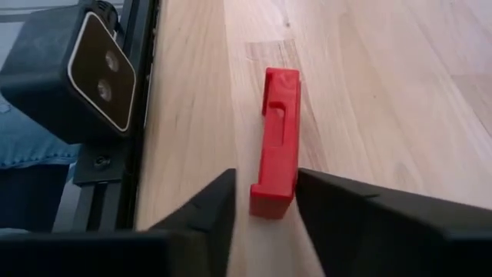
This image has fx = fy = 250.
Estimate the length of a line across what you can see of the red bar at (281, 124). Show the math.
True size ≈ 6.8 cm
Edges: (269, 218), (289, 69)
Apparent size = sqrt((289 - 269)^2 + (218 - 69)^2) = 150 px
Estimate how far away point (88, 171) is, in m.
0.12
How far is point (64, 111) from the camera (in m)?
0.10
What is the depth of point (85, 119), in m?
0.10
